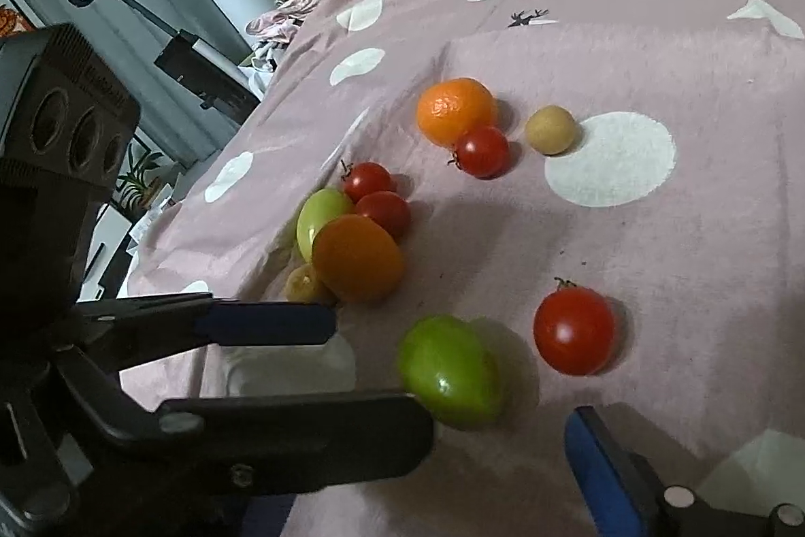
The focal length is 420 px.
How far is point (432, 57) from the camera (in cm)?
27.3
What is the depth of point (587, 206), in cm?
18.0
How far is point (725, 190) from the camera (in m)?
0.145
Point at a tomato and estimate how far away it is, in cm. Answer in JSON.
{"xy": [572, 322], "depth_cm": 12.8}
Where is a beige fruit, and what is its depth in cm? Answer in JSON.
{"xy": [550, 131], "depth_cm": 19.3}
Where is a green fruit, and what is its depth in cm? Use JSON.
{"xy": [444, 362], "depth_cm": 13.2}
